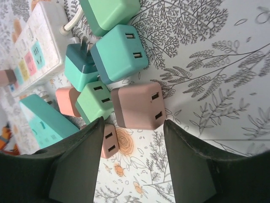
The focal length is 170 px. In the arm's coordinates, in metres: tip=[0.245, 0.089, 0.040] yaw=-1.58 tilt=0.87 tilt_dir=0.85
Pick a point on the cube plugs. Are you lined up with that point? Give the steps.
Cube plugs: at (137, 105)
Where the gripper would land if lowered straight down: (135, 121)
Error right in the image ≈ 0.001 m
Error up in the image ≈ 0.015 m
Image right, in the arm's axes = (cos(yaw), sin(yaw)) = (cos(-1.58), sin(-1.58)) = (-0.009, -1.000)
Image up, in the arm's axes = (-sin(yaw), cos(yaw)) = (1.000, -0.009)
Move = error right * image right + error up * image up = 0.001 * (-0.009, -1.000) + 0.015 * (1.000, -0.009) = (0.015, -0.001) m
Goal = tip + move = (0.245, 0.089) + (0.015, -0.001) = (0.260, 0.088) m
Distance to move = sqrt(0.015^2 + (-0.001)^2) = 0.015 m
Lined up (within 0.02 m)? 0.015 < 0.02, so yes
